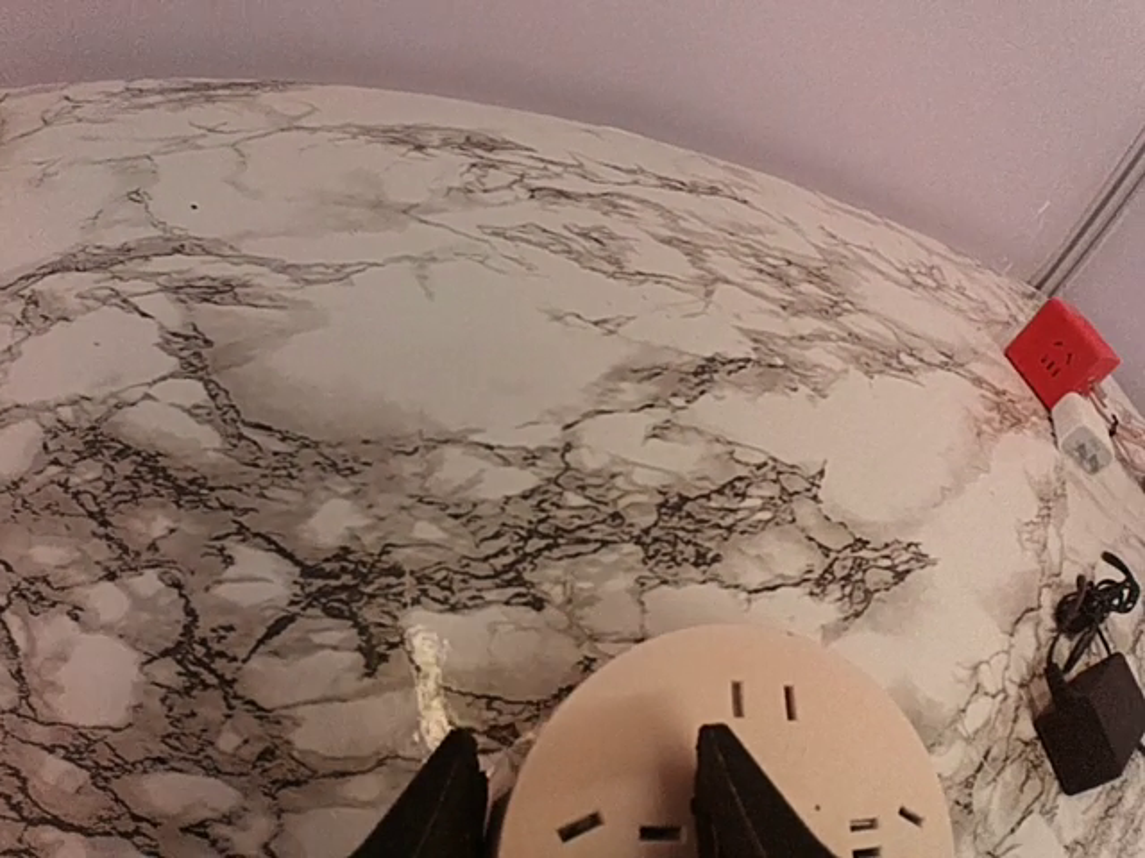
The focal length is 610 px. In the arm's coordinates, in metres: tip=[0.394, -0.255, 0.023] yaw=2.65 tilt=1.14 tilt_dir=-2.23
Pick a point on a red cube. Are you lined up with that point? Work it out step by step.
Red cube: at (1060, 353)
Spot straight below the gripper: (589, 755)
Gap right in the picture ≈ 0.343 m
Gap up in the picture ≈ 0.234 m
Picture right, in the arm's axes = (cos(yaw), sin(yaw)) = (cos(2.65), sin(2.65)) = (-0.882, 0.472)
Picture up, in the arm's axes = (-sin(yaw), cos(yaw)) = (-0.472, -0.882)
Move = gap right * picture right + gap up * picture up = 0.343 * (-0.882, 0.472) + 0.234 * (-0.472, -0.882) = (-0.413, -0.044) m
New position = tip + move = (0.394, -0.255) + (-0.413, -0.044) = (-0.019, -0.299) m
Distance to move = sqrt((-0.413)^2 + (-0.044)^2) = 0.415 m
Lined up (within 0.02 m)? 0.415 >= 0.02, so no
